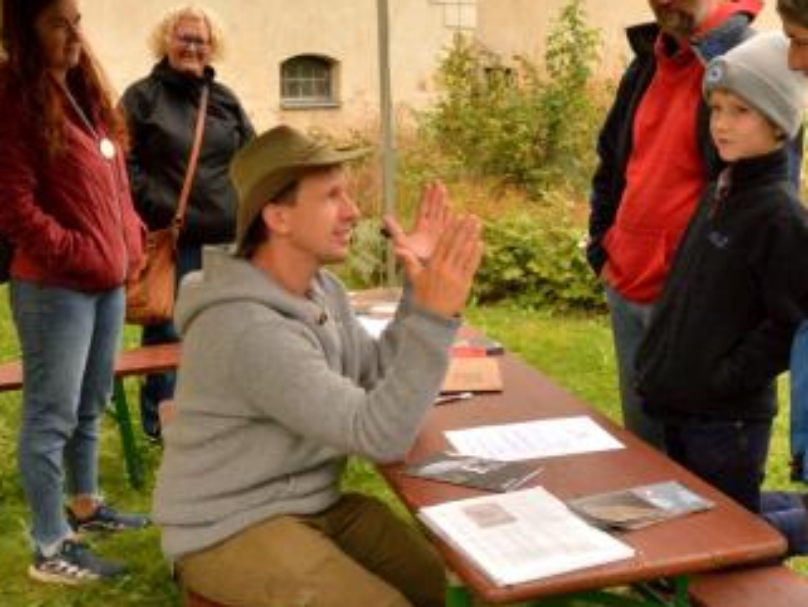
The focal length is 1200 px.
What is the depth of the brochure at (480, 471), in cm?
287.8
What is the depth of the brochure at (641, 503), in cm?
270.5
